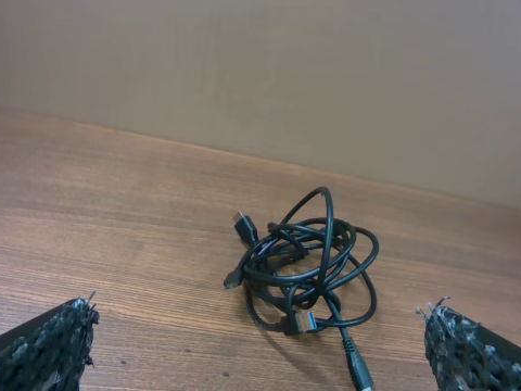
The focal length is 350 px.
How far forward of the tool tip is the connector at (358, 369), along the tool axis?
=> ~12 centimeters
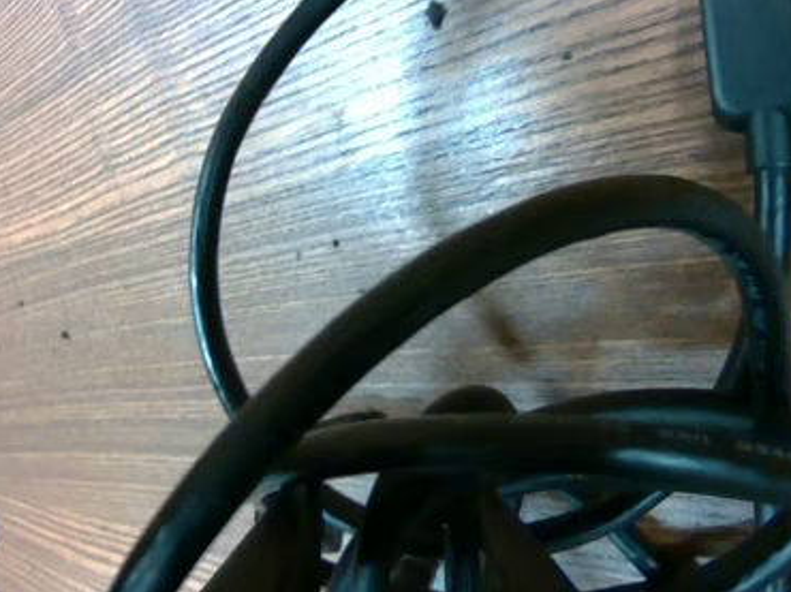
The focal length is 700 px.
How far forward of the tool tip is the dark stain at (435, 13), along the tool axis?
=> ~8 centimeters
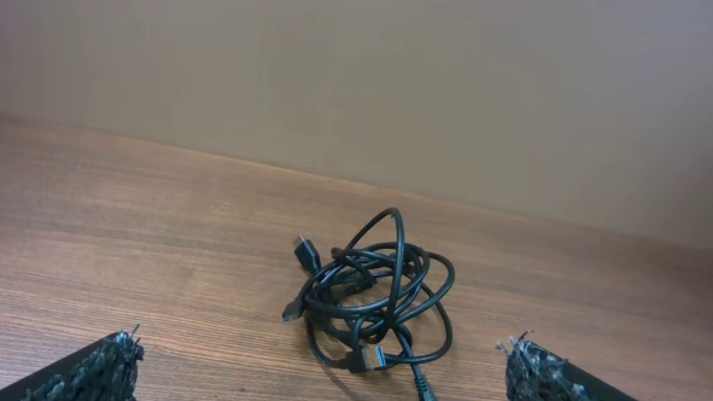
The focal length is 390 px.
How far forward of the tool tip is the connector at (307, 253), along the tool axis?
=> ~27 centimeters
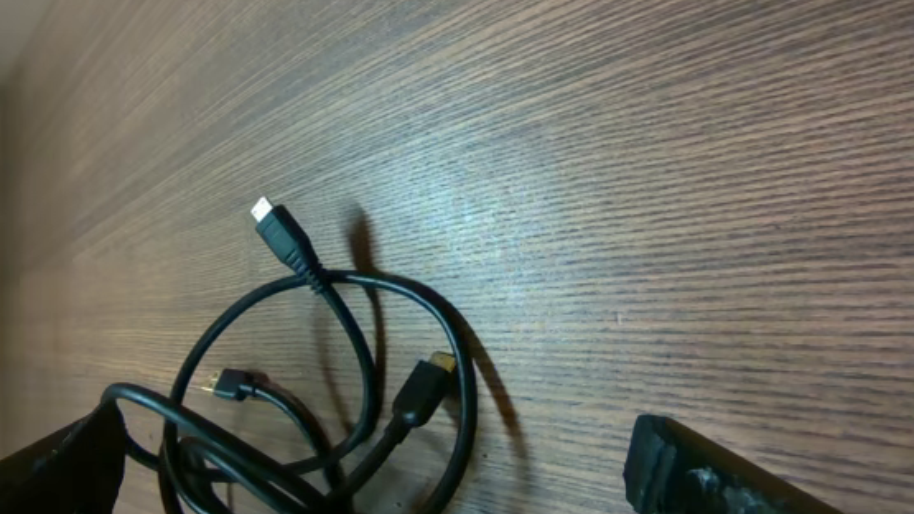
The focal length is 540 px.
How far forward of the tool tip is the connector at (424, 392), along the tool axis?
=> ~7 centimeters
